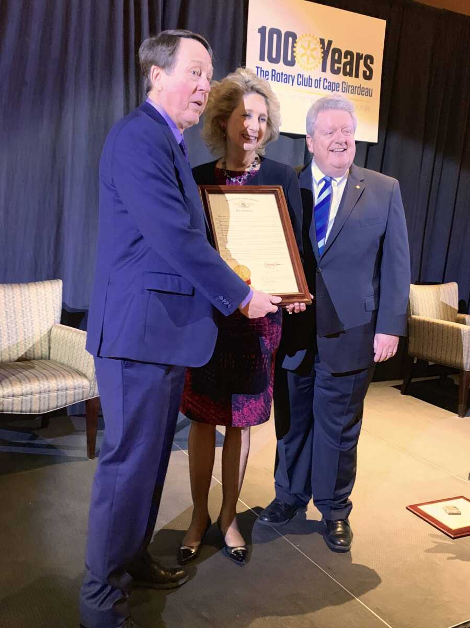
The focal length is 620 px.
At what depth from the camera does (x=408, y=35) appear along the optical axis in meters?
5.13

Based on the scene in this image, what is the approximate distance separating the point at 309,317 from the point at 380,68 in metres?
3.33

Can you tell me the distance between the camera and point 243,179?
2219 mm

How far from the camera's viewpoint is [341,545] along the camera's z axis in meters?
2.51

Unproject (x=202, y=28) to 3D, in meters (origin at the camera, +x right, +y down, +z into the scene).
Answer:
(-0.22, -1.94, 4.23)

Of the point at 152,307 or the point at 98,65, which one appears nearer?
the point at 152,307

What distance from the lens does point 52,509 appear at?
9.09 ft

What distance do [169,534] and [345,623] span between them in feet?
2.72

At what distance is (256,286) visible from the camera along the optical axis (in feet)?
6.61

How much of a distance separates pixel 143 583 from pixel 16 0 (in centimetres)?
324

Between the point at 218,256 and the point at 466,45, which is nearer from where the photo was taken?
the point at 218,256

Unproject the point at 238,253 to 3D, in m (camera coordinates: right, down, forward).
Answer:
(0.01, -0.20, 2.03)

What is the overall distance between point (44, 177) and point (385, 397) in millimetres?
3062

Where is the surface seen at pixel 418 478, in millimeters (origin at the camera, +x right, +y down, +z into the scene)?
(987, 882, 3344)

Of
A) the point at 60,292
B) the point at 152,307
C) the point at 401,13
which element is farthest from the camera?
the point at 401,13

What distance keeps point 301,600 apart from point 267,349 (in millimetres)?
881

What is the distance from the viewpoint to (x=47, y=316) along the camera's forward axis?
375 cm

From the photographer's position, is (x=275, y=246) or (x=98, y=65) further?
(x=98, y=65)

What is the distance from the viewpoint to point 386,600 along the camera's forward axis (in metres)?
2.21

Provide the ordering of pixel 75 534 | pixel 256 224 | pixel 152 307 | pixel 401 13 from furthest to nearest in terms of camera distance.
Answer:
1. pixel 401 13
2. pixel 75 534
3. pixel 256 224
4. pixel 152 307

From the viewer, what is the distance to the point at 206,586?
2199 mm

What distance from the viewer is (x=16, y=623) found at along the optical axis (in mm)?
1970

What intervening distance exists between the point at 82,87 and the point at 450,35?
3.31m
